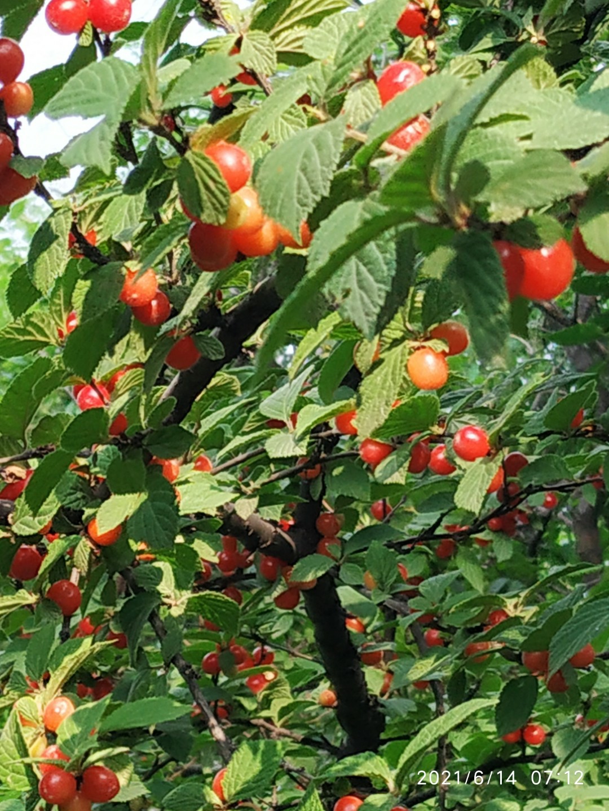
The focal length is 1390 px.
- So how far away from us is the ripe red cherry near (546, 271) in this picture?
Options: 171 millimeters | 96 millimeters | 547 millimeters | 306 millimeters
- 306 millimeters
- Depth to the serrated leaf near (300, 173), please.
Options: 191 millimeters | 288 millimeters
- 288 millimeters
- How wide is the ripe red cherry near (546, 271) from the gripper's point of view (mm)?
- 13 millimeters.
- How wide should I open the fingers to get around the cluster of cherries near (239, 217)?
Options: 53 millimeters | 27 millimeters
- 27 millimeters
